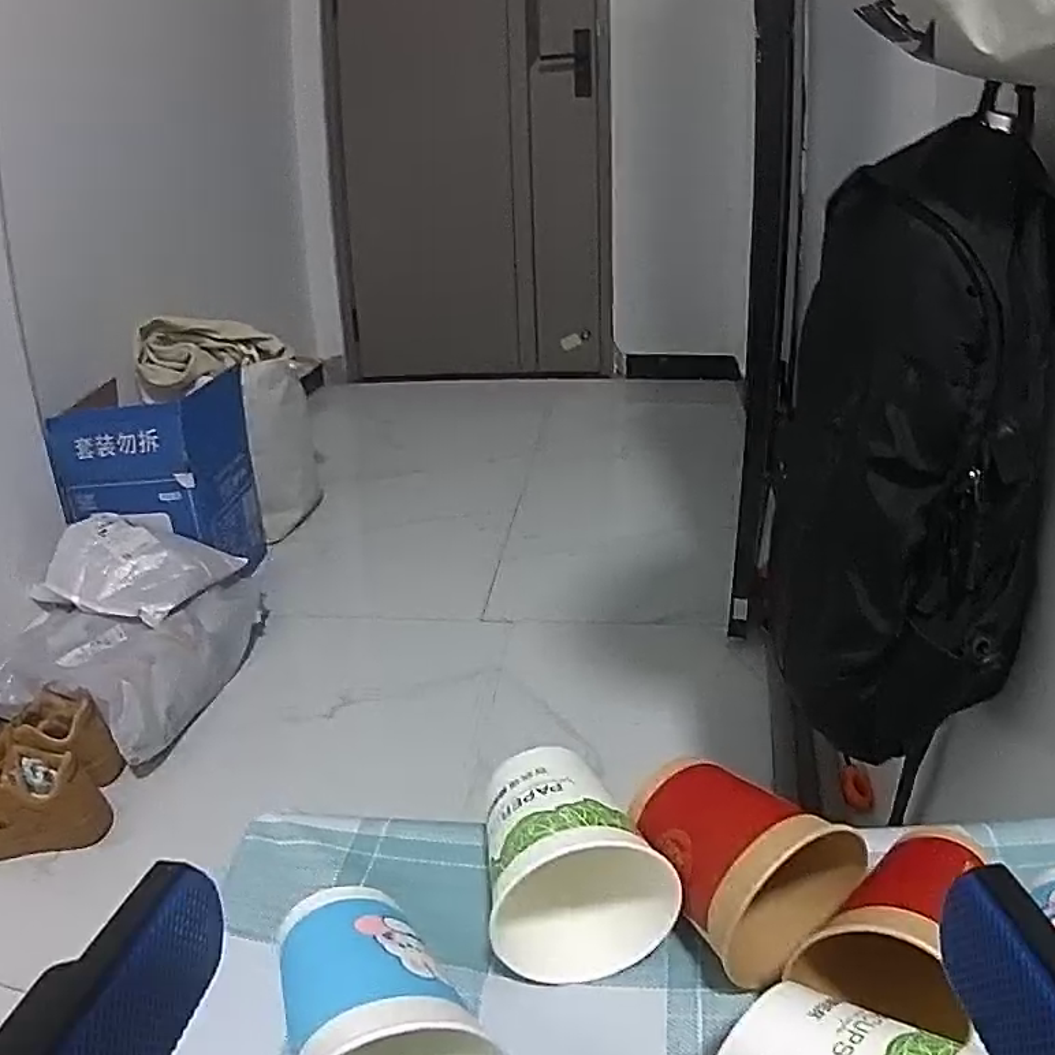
The blue box at (156, 474) would end up on which side, right or left, if the picture were turned through 360°?
Answer:
left
After a horizontal flip of the image, would the blue cartoon cup at (381, 1028) sit on the left side of the white-green cup at (573, 871)?
Answer:
no
The black backpack at (921, 474) should sit in the middle of the final image. Trimming is not allowed, only adding canvas: which side, right or left?
Answer:
right
A box must be placed so both the white-green cup at (573, 871) and the blue cartoon cup at (381, 1028) are to its left in the image. Which one should it sit just beside, the white-green cup at (573, 871) or the blue cartoon cup at (381, 1028)?
Answer:
the white-green cup
